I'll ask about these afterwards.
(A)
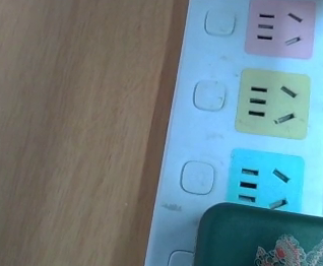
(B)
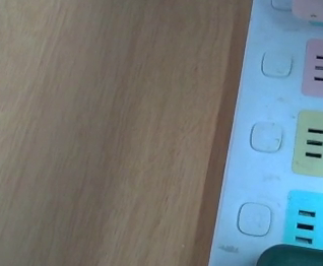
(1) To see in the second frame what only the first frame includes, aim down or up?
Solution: Down.
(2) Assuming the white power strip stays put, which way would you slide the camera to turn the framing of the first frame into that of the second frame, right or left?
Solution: Left.
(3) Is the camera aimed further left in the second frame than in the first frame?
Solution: Yes.
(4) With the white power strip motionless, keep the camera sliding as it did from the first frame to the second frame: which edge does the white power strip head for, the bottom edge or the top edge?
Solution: The bottom edge.
